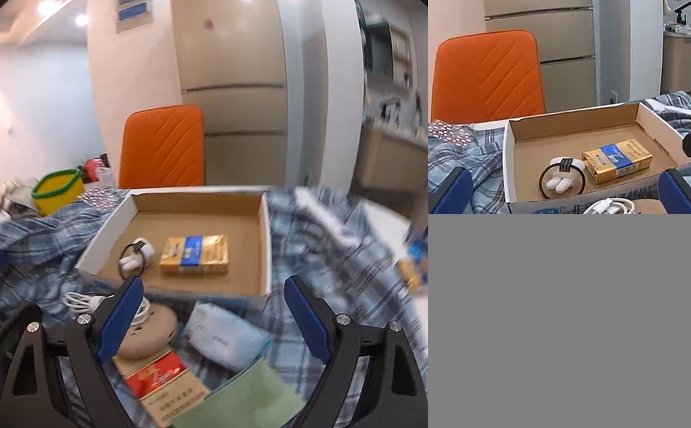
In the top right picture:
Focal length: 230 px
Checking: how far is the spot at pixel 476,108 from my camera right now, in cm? Its depth is about 66.6 cm.
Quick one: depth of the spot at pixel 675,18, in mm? It's 1670 mm away.
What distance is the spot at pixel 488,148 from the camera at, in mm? Roughly 369 mm.
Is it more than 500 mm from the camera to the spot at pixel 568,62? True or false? true
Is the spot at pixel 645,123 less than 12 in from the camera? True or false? false
